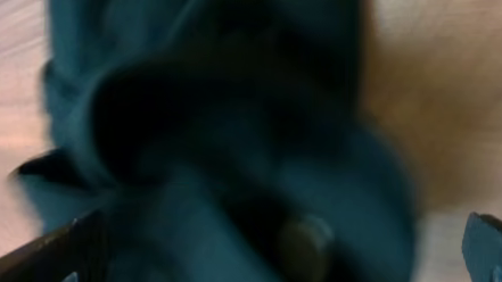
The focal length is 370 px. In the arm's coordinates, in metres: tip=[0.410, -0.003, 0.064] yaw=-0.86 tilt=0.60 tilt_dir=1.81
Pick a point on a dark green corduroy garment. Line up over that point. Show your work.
Dark green corduroy garment: pixel (215, 147)
Spot straight below the gripper: (365, 168)
Offset right in the picture ≈ -0.049 m
Offset up in the picture ≈ 0.007 m
Picture right, in the arm's axes = (cos(yaw), sin(yaw)) = (cos(-0.86), sin(-0.86)) = (0.652, -0.758)
Picture up, in the arm's axes = (-sin(yaw), cos(yaw)) = (0.758, 0.652)
Move = offset right × picture right + offset up × picture up = -0.049 × (0.652, -0.758) + 0.007 × (0.758, 0.652) = (-0.027, 0.042) m
Target = tip + move = (0.410, -0.003) + (-0.027, 0.042) = (0.383, 0.039) m
Distance to move = √((-0.027)² + 0.042²) = 0.050 m
Lined up already (within 0.02 m)? 0.050 ≥ 0.02, so no
